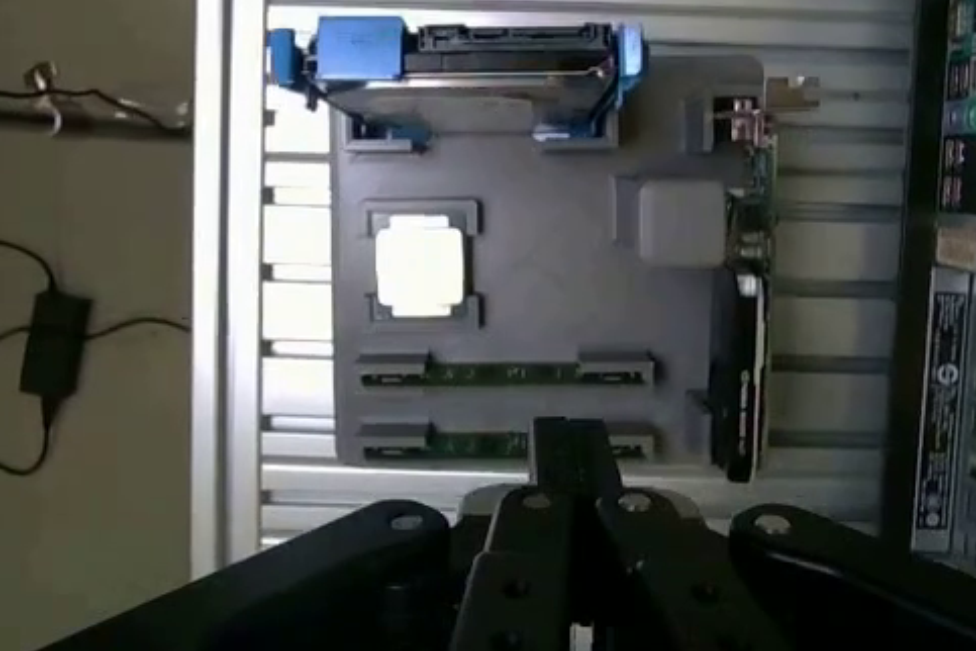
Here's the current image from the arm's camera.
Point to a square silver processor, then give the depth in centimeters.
(419, 265), 38.8 cm

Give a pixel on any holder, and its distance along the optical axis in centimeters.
(526, 176), 39.8 cm

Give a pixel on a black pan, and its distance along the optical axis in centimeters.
Not in the image.

